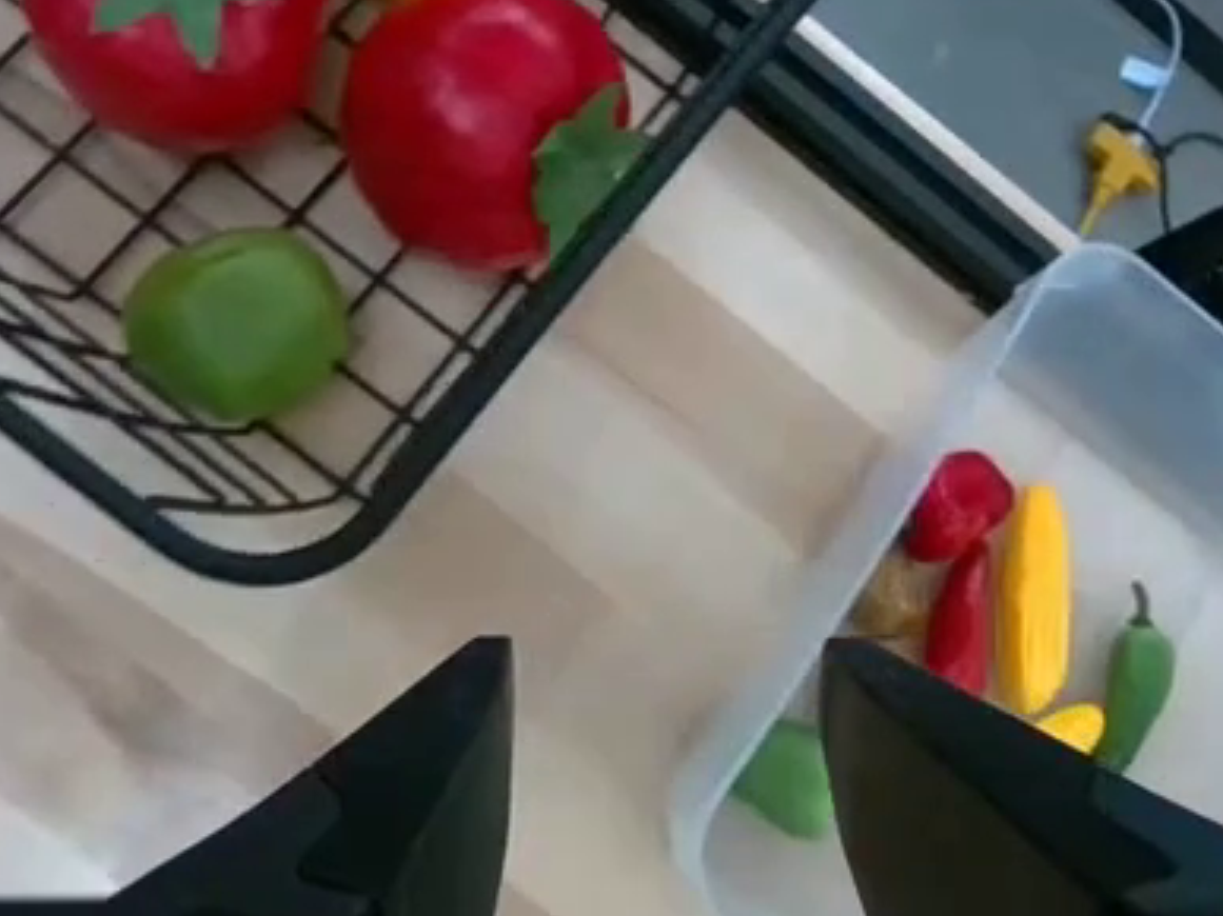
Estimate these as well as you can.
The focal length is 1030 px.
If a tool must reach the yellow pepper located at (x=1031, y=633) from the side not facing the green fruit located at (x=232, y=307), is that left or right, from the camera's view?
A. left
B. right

B.

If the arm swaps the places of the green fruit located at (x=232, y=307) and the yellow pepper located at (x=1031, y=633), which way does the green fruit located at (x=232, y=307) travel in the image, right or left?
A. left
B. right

B.

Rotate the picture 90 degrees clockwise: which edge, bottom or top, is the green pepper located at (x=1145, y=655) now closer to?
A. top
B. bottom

B.

